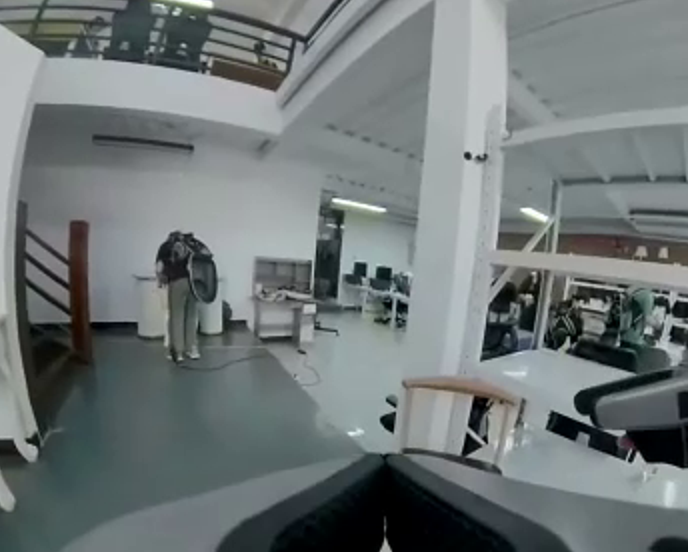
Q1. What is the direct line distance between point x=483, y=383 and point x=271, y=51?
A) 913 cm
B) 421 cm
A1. B

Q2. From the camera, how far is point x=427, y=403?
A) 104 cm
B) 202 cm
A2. A

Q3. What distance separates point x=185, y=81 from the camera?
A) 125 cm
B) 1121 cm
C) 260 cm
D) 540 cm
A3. C

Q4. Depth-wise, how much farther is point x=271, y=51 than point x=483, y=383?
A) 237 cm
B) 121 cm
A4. A

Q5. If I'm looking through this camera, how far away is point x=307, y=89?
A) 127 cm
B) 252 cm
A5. B

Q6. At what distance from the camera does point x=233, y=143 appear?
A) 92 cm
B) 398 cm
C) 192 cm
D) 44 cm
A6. B

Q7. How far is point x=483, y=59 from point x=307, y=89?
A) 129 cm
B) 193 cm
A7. B

